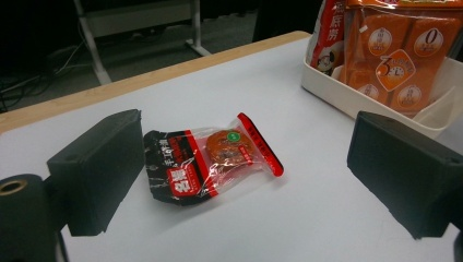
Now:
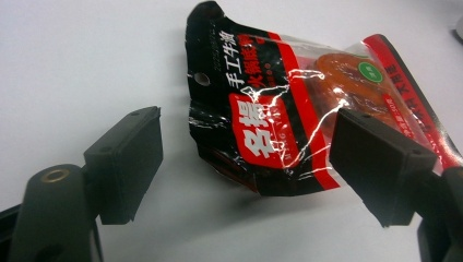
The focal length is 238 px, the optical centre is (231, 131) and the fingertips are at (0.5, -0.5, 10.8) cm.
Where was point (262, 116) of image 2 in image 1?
[183, 175]
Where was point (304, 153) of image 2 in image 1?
[203, 185]
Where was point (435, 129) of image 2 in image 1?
[270, 154]
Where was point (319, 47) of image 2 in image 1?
[209, 131]
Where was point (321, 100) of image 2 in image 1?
[209, 159]
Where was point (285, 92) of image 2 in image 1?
[192, 160]
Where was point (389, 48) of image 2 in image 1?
[247, 118]
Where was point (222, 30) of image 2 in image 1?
[160, 139]
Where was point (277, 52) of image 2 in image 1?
[187, 142]
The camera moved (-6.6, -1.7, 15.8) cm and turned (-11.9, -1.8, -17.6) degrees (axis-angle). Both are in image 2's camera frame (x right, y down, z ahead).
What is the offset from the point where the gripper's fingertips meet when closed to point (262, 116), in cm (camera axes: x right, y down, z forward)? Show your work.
Match in image 1: (183, 175)
Lens distortion: small
Corrected for the turn = (183, 175) rotated by (11.9, 1.8, 17.6) degrees = (188, 111)
Parallax in x = 188 - 262 = -74 px
Pixels from centre = 188 - 231 = -43 px
Depth = (focal length * move right - pixels from centre * move ahead) / parallax = (238 * (-6.6) - (-43) * 15.8) / (-74) = (-1570.8 - (-679.4)) / (-74) = -891.4 / (-74) = 12.0 cm
Right of the camera = (x - centre x) * depth / focal length = (262 - 231) * 12.0 / 238 = 1.6 cm
Down from the camera = (y - centre y) * depth / focal length = (116 - 131) * 12.0 / 238 = -0.8 cm
Offset = (right, down, depth) - fingertips = (1.6, -0.8, 12.0) - (0.5, -0.5, 10.8) = (1.1, -0.3, 1.2) cm
Between the fingers? maybe
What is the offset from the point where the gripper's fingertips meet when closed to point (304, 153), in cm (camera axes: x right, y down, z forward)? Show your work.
Match in image 1: (203, 185)
Lens distortion: small
Corrected for the turn = (203, 185) rotated by (11.9, 1.8, 17.6) degrees = (204, 126)
Parallax in x = 204 - 304 = -100 px
Pixels from centre = 204 - 231 = -27 px
Depth = (focal length * move right - pixels from centre * move ahead) / parallax = (238 * (-6.6) - (-27) * 15.8) / (-100) = (-1570.8 - (-426.6)) / (-100) = -1144.2 / (-100) = 11.4 cm
Right of the camera = (x - centre x) * depth / focal length = (304 - 231) * 11.4 / 238 = 3.5 cm
Down from the camera = (y - centre y) * depth / focal length = (153 - 131) * 11.4 / 238 = 1.1 cm
Offset = (right, down, depth) - fingertips = (3.5, 1.1, 11.4) - (0.5, -0.5, 10.8) = (3.0, 1.6, 0.6) cm
Between the fingers? maybe
